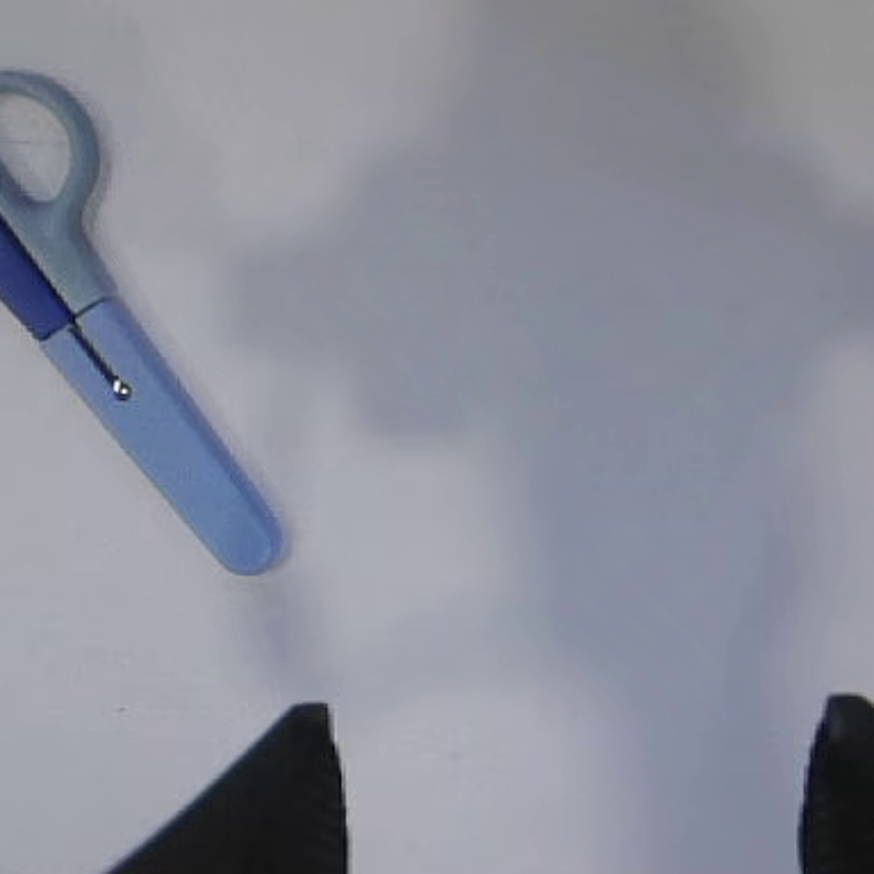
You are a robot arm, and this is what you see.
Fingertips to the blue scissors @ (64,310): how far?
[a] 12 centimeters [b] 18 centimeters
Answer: [b]
